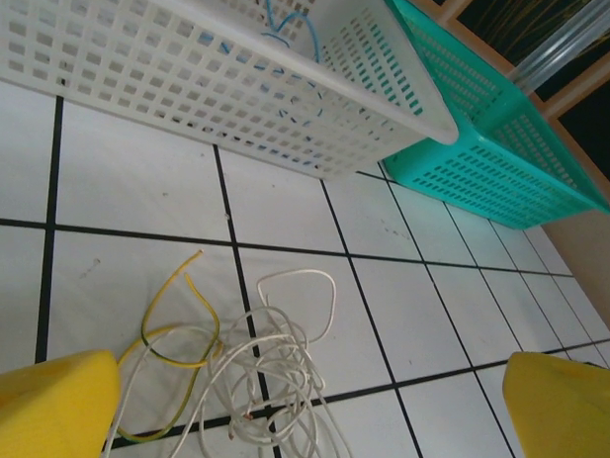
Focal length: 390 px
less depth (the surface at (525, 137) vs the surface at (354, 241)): the surface at (354, 241)
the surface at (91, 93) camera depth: 22.2 centimetres
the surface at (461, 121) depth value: 32.7 centimetres
